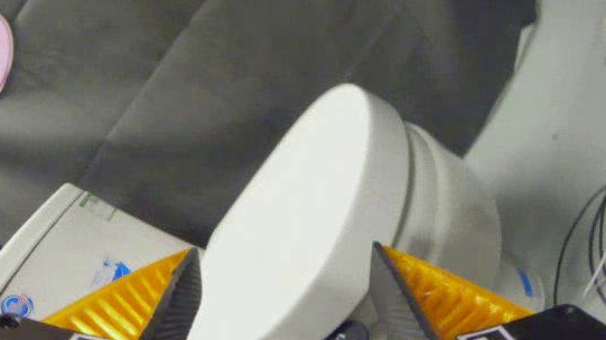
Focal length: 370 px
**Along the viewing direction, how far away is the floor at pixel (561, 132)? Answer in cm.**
58.2 cm

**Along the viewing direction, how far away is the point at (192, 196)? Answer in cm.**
78.9 cm

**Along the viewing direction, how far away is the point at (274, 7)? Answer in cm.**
69.9 cm

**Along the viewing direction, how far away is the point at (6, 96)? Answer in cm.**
64.2 cm

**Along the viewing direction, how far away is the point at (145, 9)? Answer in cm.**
64.5 cm

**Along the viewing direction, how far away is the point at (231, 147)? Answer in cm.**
77.3 cm

